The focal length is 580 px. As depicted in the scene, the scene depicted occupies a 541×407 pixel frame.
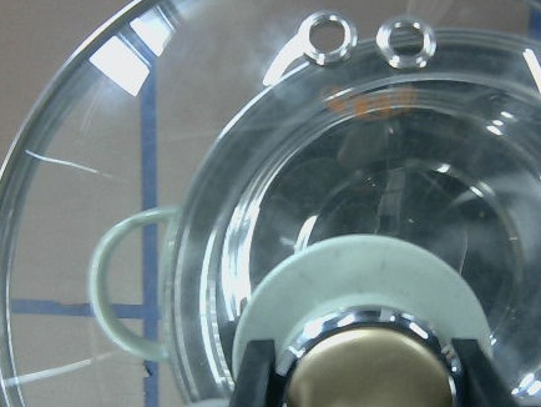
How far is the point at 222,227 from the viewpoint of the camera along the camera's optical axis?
20.1 centimetres

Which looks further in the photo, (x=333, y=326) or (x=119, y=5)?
(x=119, y=5)

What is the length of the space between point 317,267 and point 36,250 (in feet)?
0.91

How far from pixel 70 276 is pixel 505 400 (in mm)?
325

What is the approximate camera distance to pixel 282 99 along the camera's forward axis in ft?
0.65

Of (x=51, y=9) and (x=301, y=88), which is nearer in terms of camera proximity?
(x=301, y=88)

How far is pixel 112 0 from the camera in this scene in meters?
0.38

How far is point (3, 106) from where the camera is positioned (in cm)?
38.8

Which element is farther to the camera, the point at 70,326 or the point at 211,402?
the point at 70,326

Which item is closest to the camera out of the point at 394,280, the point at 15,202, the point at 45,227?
the point at 394,280

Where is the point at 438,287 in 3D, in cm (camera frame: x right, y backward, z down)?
(4.5, -15.1, 2.2)

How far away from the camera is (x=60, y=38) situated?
1.247 ft

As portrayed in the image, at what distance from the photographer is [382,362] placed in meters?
0.13

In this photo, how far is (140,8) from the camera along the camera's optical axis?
0.624 ft

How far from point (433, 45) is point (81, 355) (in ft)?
1.04

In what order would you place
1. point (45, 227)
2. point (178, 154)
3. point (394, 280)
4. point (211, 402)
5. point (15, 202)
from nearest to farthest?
point (211, 402)
point (394, 280)
point (15, 202)
point (178, 154)
point (45, 227)

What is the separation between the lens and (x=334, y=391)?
0.13 metres

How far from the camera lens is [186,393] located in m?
0.20

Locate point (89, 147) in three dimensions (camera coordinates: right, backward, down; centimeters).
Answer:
(-10.6, -35.5, -3.2)

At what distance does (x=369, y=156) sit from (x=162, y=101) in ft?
0.55

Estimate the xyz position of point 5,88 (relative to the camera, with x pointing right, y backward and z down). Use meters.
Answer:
(-0.166, -0.386, -0.072)
